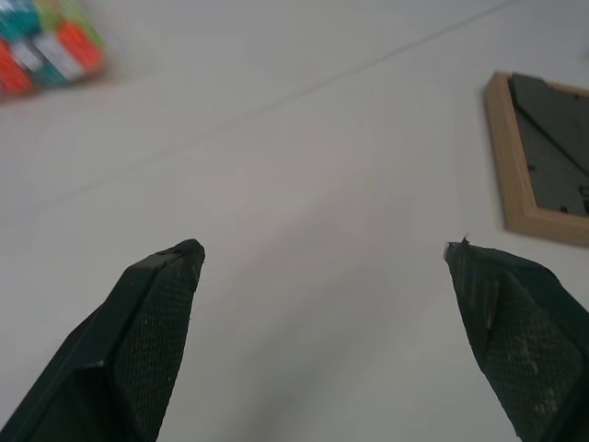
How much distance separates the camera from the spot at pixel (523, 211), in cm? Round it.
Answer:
Around 25 cm.
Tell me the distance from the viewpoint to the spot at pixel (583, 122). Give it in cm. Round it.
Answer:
Depth: 29 cm.
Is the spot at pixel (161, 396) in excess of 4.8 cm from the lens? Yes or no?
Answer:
yes
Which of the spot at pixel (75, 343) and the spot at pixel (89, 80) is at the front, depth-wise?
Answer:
It's the spot at pixel (75, 343).
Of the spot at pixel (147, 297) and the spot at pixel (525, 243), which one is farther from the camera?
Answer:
That's the spot at pixel (525, 243).
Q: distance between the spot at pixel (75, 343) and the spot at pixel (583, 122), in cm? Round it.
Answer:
I'd say 37 cm.
